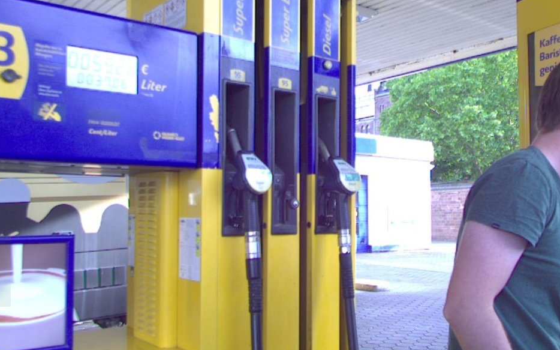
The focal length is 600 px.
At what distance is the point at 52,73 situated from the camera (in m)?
1.25

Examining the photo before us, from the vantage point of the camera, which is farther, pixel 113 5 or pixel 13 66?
pixel 113 5

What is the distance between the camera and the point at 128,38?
5.10 feet

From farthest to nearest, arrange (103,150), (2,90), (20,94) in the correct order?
(103,150) → (2,90) → (20,94)

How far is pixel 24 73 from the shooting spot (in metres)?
1.34

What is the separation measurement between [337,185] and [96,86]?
0.72m

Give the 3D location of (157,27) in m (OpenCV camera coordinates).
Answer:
(-0.27, -0.32, 1.38)

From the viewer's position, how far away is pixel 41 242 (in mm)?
5067

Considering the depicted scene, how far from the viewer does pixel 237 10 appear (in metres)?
1.94

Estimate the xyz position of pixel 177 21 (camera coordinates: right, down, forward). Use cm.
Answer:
(-24, -35, 143)

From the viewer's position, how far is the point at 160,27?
139 centimetres

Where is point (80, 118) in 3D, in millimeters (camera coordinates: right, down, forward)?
(-490, -134, 1509)

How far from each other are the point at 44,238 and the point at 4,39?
408 centimetres

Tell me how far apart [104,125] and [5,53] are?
0.27 m

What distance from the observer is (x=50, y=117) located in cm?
122

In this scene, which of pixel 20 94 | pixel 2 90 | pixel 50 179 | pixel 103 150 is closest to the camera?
pixel 20 94

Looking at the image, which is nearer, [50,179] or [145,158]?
[145,158]

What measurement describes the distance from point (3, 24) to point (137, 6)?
0.30 metres

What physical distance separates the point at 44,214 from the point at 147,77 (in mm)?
3943

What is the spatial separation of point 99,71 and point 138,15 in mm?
311

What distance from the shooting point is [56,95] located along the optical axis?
120cm

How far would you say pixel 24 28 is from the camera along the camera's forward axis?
1414 mm

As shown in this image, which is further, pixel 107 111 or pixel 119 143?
pixel 119 143
